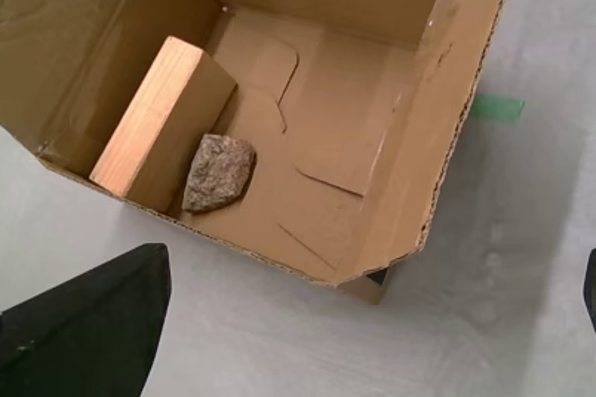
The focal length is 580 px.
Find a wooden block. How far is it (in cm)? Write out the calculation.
Location: (178, 102)
Edge pixels: (126, 197), (206, 53)
Span in pixels = sqrt((206 - 126)^2 + (197 - 53)^2) = 165 px
Real span ≈ 12.1 cm
Depth = focal length * real span / span in pixels = 580 * 12.1 / 165 = 42.5 cm
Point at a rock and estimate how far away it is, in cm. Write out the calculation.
Location: (224, 159)
Edge pixels: (208, 211), (230, 137)
Span in pixels = sqrt((230 - 208)^2 + (211 - 137)^2) = 77 px
Real span ≈ 6.0 cm
Depth = focal length * real span / span in pixels = 580 * 6.0 / 77 = 45.2 cm
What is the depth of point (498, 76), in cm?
43.0
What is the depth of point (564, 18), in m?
0.431
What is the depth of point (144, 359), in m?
0.095
